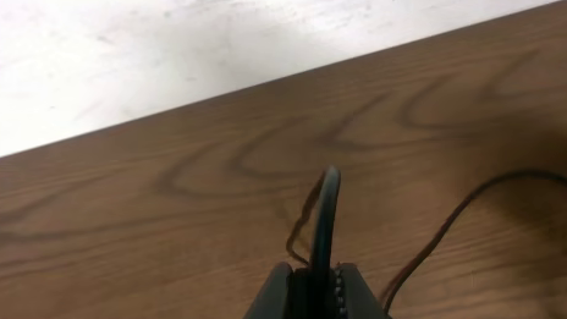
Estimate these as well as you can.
**How far into the scene is pixel x=528, y=16, counting from the camera in inches? Format: JSON**
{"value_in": 19.5}

**Measured from the camera, is pixel x=529, y=7 farther than pixel x=358, y=225? Format: JSON**
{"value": true}

**How distant is pixel x=94, y=81 from pixel x=358, y=225 in inches? Format: JSON**
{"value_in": 12.7}

**what is distance between pixel x=249, y=109 and pixel x=138, y=188
(in inches) Format: JSON**
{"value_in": 6.2}

**how far away is pixel x=138, y=188 from the camera in this shot
(in inches) Format: JSON**
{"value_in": 18.5}

**Give the depth of pixel x=94, y=81 relative to the camera. (in inches) Format: JSON**
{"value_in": 17.4}

**How long would a straight line from pixel x=92, y=270 to pixel x=529, y=7 be in inches? Format: JSON**
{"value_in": 24.6}

